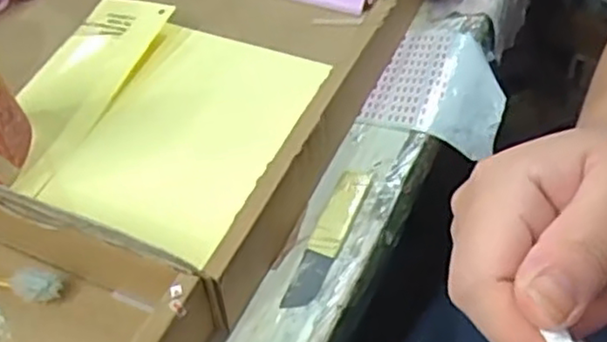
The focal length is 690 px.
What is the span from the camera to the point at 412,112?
488mm

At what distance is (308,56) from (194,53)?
8.7 centimetres

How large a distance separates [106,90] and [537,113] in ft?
2.193

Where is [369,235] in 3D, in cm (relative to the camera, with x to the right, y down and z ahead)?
(4.0, 4.0, 42.4)

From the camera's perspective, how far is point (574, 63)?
936 millimetres

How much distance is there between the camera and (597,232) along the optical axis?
0.642 feet

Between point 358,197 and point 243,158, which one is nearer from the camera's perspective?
point 358,197

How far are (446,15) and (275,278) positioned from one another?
0.907 feet

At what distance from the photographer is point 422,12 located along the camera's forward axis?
1.853ft

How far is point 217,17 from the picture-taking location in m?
0.550

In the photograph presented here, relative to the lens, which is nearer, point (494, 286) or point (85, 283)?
point (494, 286)

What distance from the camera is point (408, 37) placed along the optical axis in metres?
0.542

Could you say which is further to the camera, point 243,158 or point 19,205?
point 243,158

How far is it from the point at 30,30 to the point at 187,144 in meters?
0.179

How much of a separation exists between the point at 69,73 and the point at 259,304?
0.773 feet

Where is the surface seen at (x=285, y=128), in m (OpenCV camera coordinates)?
(-0.013, -0.031, 0.507)

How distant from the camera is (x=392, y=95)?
501 mm

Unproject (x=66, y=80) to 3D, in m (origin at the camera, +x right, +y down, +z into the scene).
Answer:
(-0.173, -0.066, 0.505)

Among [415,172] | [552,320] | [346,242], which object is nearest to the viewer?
[552,320]

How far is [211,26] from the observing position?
0.543 metres

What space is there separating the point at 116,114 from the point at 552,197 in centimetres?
33.7

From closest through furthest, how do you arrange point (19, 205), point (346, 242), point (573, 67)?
1. point (19, 205)
2. point (346, 242)
3. point (573, 67)

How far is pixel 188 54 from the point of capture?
1.727 ft
